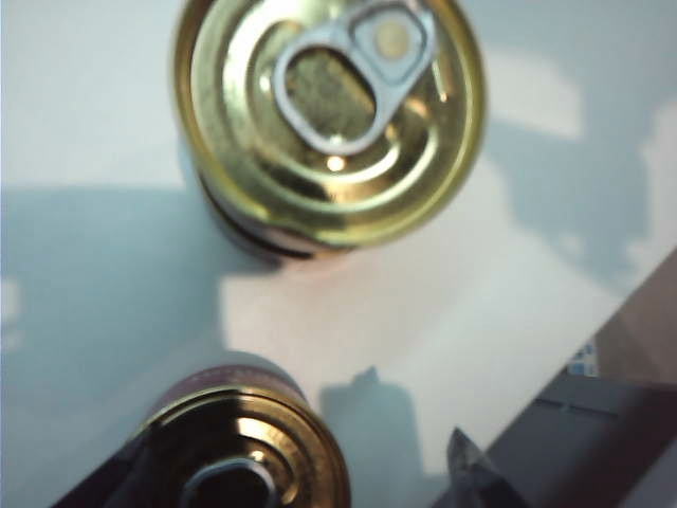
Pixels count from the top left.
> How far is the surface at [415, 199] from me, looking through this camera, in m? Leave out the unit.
0.082
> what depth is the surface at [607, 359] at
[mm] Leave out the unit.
958
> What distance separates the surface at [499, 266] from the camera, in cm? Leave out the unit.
16.3
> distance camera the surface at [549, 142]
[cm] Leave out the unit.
17.0
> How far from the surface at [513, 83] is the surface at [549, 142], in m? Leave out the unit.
0.024
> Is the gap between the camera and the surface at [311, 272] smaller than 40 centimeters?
yes
